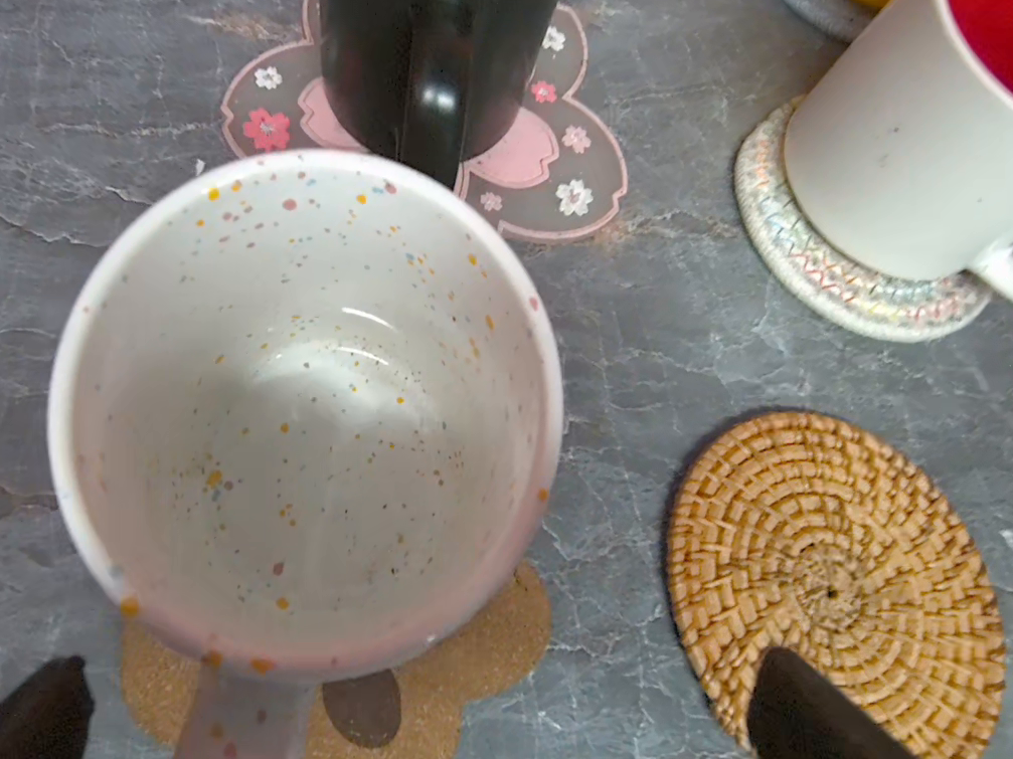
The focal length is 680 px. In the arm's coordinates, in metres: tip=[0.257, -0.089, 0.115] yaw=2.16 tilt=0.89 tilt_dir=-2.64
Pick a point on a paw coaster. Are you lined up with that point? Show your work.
Paw coaster: pixel (433, 709)
Going straight down, the gripper lands at: (404, 688)
Error right in the image ≈ 0.016 m
Error up in the image ≈ -0.011 m
Image right, in the arm's axes = (cos(yaw), sin(yaw)) = (cos(2.16), sin(2.16)) = (-0.556, 0.831)
Image up, in the arm's axes = (-sin(yaw), cos(yaw)) = (-0.831, -0.556)
Move = error right × image right + error up × image up = 0.016 × (-0.556, 0.831) + (-0.011) × (-0.831, -0.556) = (0.000, 0.019) m
Target = tip + move = (0.257, -0.089) + (0.000, 0.019) = (0.257, -0.070) m
Length of the move = √(0.000² + 0.019²) = 0.019 m
Lined up (within 0.02 m)? 0.019 < 0.02, so yes
